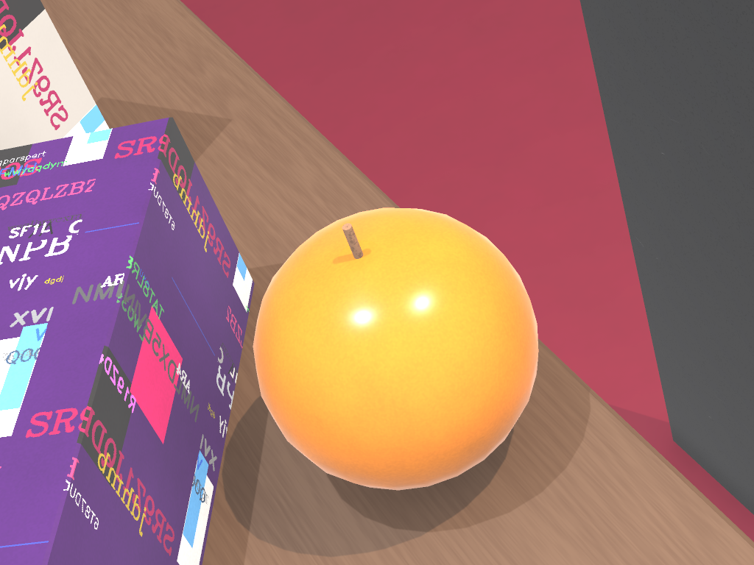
**Question:** Is it the spot at pixel column 611, row 295 or the spot at pixel column 552, row 532 that's closer to the camera?
1: the spot at pixel column 552, row 532
2: the spot at pixel column 611, row 295
**Answer:** 1

**Question:** Calculate the distance from the spot at pixel column 72, row 307 to the spot at pixel column 611, row 295.
1: 1.102 m
2: 1.900 m
**Answer:** 1

**Question:** Camera-to-spot at pixel column 420, row 267 range?
1: 0.163 m
2: 0.334 m
3: 0.079 m
4: 0.039 m
**Answer:** 2

**Question:** Out of the spot at pixel column 71, row 193 and the spot at pixel column 43, row 508, which one is the farther away?
1: the spot at pixel column 71, row 193
2: the spot at pixel column 43, row 508
**Answer:** 1

**Question:** How far away from the viewer does the spot at pixel column 555, row 346 sit?
1: 0.696 m
2: 1.377 m
3: 0.979 m
4: 1.937 m
**Answer:** 2

**Question:** Based on this photo, what's the distance between the spot at pixel column 552, row 532 and the spot at pixel column 71, row 193?
1: 0.075 m
2: 0.112 m
3: 0.167 m
**Answer:** 3

**Question:** What's the camera's distance to the spot at pixel column 72, row 307?
1: 0.352 m
2: 0.708 m
3: 1.422 m
4: 2.858 m
**Answer:** 1

